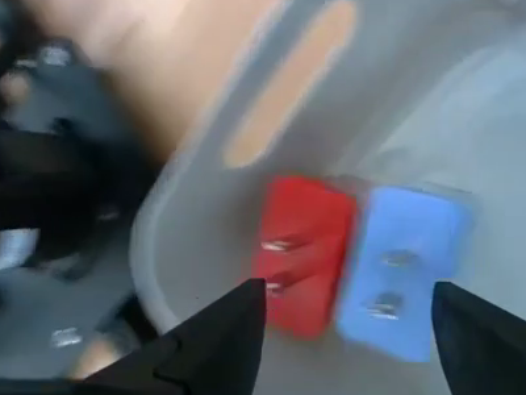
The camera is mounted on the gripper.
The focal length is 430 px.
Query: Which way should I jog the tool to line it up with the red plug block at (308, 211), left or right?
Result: left
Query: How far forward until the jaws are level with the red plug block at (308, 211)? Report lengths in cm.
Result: 3.3 cm
